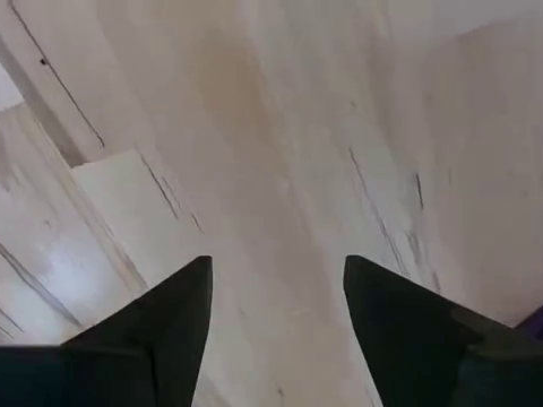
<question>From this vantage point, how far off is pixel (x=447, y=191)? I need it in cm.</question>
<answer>14</answer>
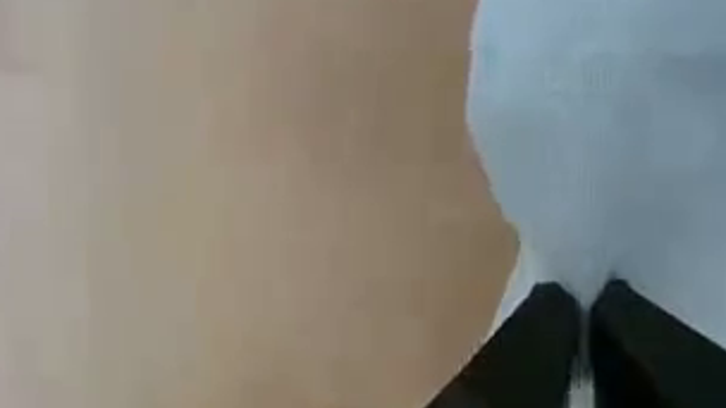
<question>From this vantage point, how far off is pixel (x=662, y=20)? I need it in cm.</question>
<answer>11</answer>
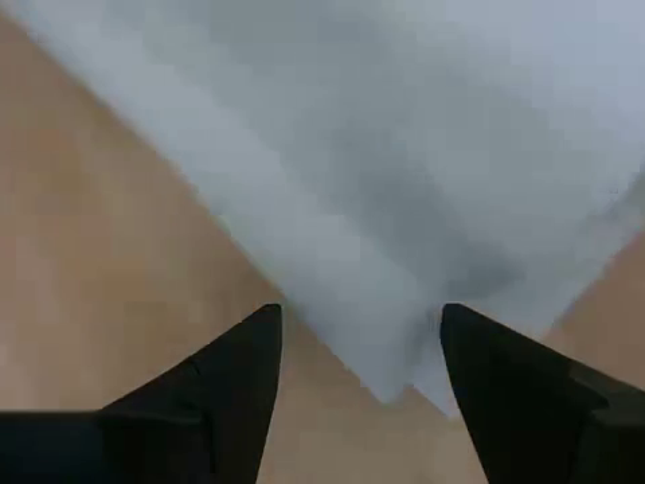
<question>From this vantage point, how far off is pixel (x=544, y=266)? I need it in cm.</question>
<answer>11</answer>
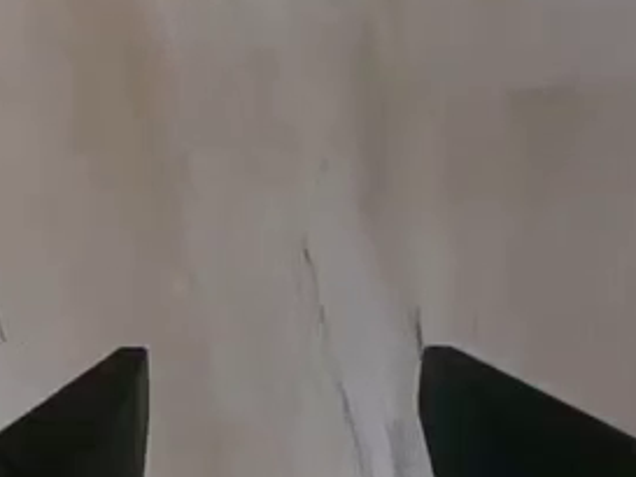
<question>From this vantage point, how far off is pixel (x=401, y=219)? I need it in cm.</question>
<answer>14</answer>
